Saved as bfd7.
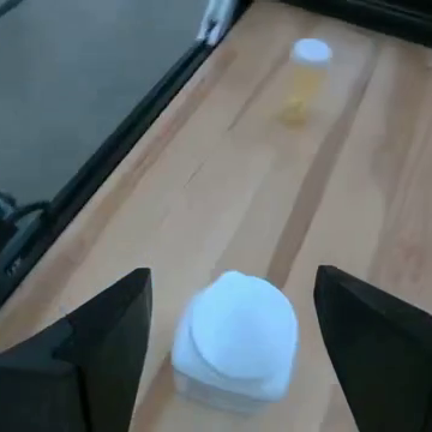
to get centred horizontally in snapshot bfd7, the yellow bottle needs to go left.
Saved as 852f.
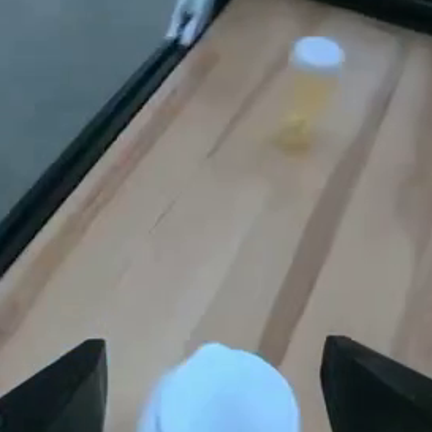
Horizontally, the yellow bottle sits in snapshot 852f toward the right.
